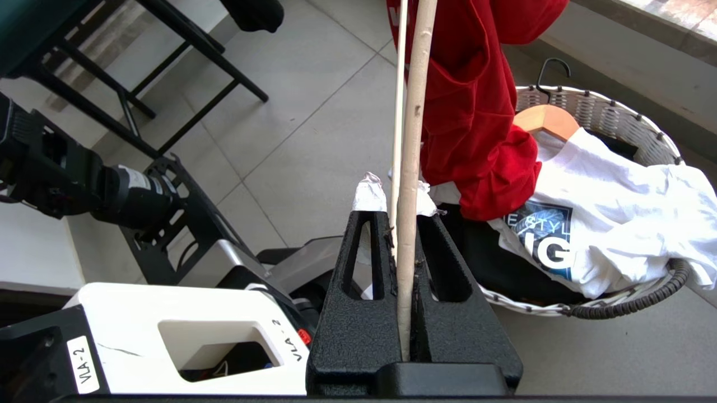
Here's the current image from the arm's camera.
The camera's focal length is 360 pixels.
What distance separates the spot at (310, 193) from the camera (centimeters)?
~107.3 cm
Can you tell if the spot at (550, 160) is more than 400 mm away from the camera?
Yes
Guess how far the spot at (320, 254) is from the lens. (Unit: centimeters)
~71.5 cm
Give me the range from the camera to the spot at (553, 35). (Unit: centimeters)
~84.0 cm
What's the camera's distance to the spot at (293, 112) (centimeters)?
~119.6 cm
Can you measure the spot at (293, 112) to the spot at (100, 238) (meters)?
~0.944 m
